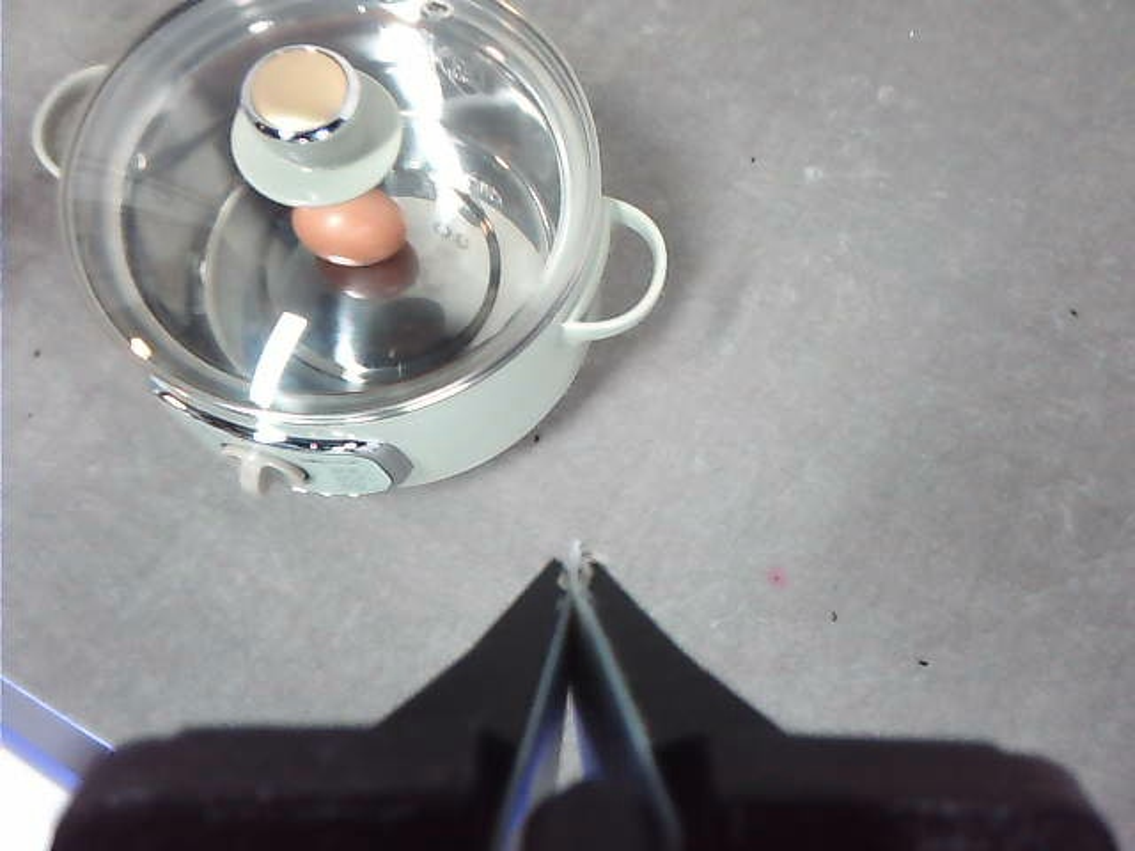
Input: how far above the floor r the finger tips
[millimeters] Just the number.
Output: 318
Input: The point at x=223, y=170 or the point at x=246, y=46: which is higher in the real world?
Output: point at x=246, y=46
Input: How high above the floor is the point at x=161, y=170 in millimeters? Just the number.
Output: 110
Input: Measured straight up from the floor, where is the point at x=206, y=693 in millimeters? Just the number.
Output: 0
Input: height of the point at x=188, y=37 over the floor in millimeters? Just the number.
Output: 143
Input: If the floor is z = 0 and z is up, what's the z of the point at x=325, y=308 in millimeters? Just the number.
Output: 27
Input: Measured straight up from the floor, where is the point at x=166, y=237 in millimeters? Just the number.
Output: 94
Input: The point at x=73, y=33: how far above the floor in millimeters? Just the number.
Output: 0
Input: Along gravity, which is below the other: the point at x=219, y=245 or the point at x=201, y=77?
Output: point at x=219, y=245
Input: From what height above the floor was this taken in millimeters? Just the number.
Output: 453
